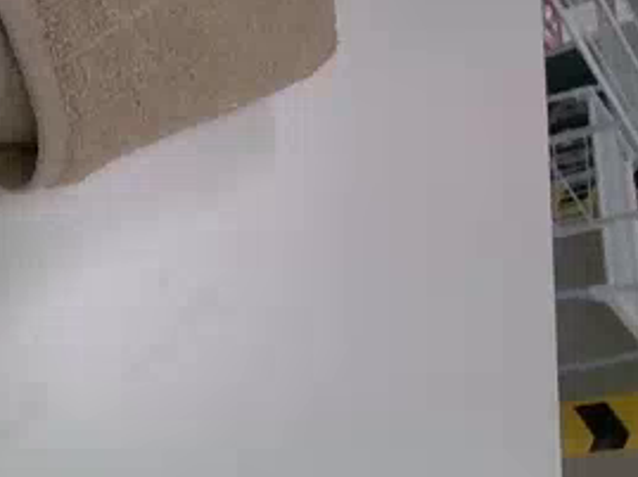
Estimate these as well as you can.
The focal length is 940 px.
- Between the surface at (577, 452) and the surface at (520, 392), how far is it, in inches? No need to be exact.
- approximately 73 inches
- How far does the surface at (311, 32) lie from the point of view of this shot, in inches? No need to be exact.
- approximately 14 inches
- How far from the camera would you say the surface at (572, 468) is, in inches? No need to be exact.
- approximately 94 inches
- The surface at (520, 392) closer than 47 inches to the lens?
- yes
- Estimate how far from the lens the surface at (188, 354) is. (in inches) No need to be exact.
- approximately 12 inches
- Let me know whether the surface at (577, 452) is farther from the camera than 200 inches.
- no
- Estimate, in the real 3D scene, the distance from the surface at (311, 32) to the surface at (449, 262). (in inches) No need to be exact.
- approximately 6 inches
